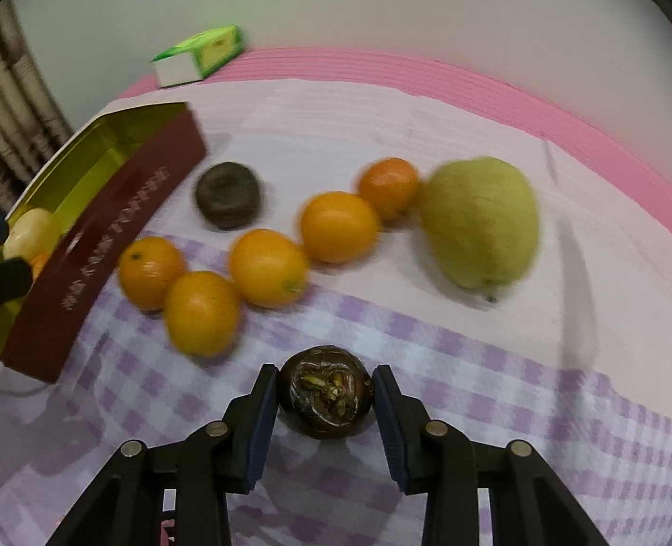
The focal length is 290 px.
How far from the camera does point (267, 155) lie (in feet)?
0.687

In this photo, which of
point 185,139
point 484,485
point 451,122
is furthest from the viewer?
point 451,122

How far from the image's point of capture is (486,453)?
0.065m

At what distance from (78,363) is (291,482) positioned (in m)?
0.154

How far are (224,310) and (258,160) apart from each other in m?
0.135

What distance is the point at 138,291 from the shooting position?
12.6 cm

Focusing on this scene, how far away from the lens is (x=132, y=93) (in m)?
0.371

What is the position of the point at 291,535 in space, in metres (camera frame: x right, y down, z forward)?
(-0.018, 0.112, 0.088)

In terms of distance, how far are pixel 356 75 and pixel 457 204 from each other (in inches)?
10.79

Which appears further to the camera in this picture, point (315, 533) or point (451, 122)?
point (451, 122)

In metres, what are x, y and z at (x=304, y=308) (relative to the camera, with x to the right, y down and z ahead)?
(-0.016, 0.017, 0.144)

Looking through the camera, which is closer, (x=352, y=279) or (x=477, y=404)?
(x=477, y=404)

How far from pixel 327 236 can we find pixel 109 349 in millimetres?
145

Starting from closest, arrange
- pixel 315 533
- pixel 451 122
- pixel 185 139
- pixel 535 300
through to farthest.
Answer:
pixel 315 533, pixel 535 300, pixel 185 139, pixel 451 122

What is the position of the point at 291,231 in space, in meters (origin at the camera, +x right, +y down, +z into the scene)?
(-0.026, -0.024, 0.169)

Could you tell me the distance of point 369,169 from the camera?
0.152 m

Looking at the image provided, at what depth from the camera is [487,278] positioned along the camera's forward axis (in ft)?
0.397

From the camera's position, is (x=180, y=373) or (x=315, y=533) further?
(x=180, y=373)

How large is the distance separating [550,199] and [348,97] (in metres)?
0.208

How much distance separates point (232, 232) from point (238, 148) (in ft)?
0.310

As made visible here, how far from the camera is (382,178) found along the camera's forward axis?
0.147 m

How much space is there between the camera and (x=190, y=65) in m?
0.309

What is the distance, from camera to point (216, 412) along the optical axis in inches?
4.63
